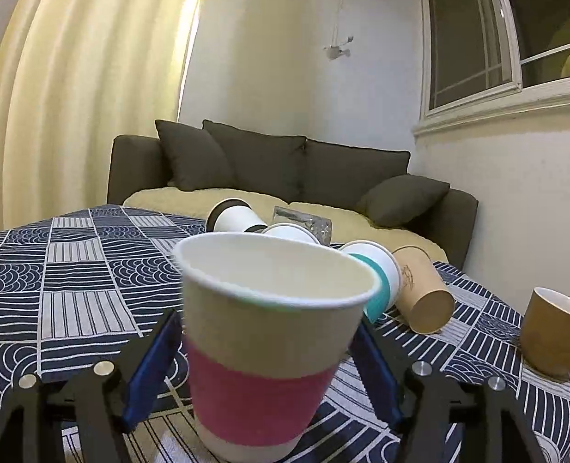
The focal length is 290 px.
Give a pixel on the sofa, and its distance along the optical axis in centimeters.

<288, 175>, 133.3 cm

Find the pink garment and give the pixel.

The camera can't see the pink garment from here.

